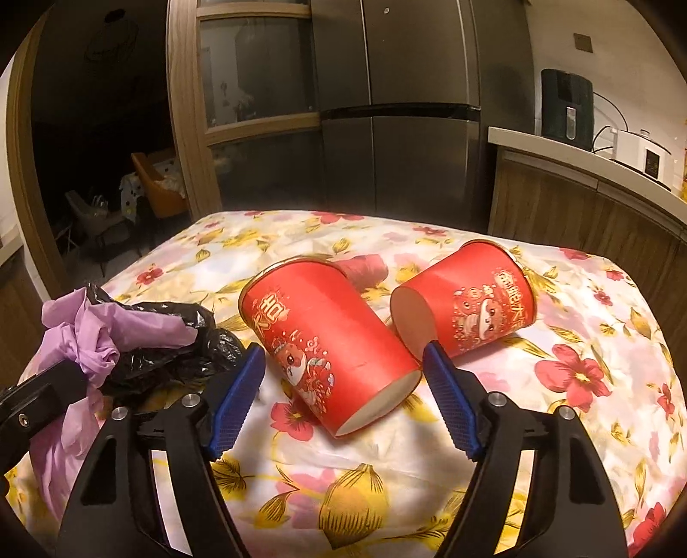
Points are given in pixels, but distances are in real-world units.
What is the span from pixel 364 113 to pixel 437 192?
0.394m

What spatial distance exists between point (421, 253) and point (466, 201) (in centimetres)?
51.4

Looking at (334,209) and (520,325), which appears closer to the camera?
(520,325)

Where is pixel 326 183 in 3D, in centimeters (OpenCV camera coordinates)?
(-7.2, -46.0, 119.4)

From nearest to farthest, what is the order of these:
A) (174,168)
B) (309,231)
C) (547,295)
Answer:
1. (547,295)
2. (309,231)
3. (174,168)

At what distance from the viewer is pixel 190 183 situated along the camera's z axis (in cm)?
86.7

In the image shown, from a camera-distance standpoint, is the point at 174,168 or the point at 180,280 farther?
the point at 174,168

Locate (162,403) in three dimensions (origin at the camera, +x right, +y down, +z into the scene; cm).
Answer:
(-12.0, 8.2, 13.3)

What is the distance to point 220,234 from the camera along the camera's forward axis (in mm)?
358

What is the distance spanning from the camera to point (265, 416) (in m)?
0.135

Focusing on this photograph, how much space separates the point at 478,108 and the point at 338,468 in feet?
2.572

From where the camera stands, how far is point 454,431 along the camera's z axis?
7.5 cm

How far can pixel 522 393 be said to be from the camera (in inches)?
4.96

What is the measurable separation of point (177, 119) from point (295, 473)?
110.4 centimetres

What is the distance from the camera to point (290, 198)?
1.213 m

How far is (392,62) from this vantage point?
590 millimetres

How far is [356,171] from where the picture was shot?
96.8 centimetres

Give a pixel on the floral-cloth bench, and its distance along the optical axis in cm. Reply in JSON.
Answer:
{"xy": [344, 494], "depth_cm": 9.5}
